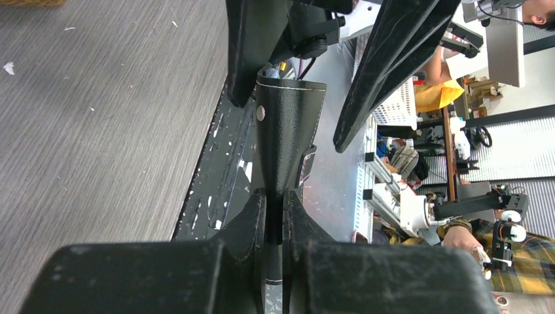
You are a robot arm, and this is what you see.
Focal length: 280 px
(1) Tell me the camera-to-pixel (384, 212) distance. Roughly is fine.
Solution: It's 83 cm away.
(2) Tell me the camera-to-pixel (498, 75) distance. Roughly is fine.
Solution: It's 87 cm away.
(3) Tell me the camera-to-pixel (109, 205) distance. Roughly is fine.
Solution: It's 27 cm away.
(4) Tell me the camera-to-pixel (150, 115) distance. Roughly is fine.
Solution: It's 32 cm away.
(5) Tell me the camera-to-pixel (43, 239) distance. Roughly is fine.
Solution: It's 23 cm away.
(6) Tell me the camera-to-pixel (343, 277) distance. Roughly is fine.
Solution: It's 3 cm away.
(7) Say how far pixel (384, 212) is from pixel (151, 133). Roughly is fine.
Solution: It comes to 71 cm.
